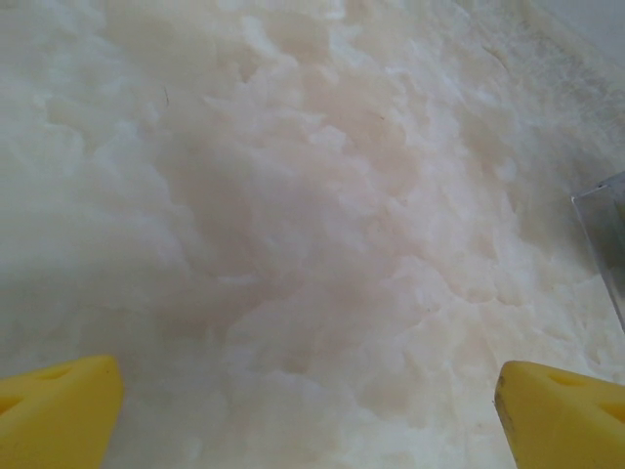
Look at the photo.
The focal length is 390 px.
What's the as-the-crow-flies distance from point (260, 20) to point (152, 146) in cm? Digits only. Answer: 9.5
In this picture, how far from the camera is point (152, 146) in cm? Digits only. Answer: 14.5
For point (520, 169) and point (260, 20), whose distance to the camera is larger? Answer: point (520, 169)
Of point (208, 201) and point (403, 201), which sits deeper in the scene? Answer: point (403, 201)
Tell me if point (259, 427) is farther away than point (599, 359). (Y/N) Answer: N.
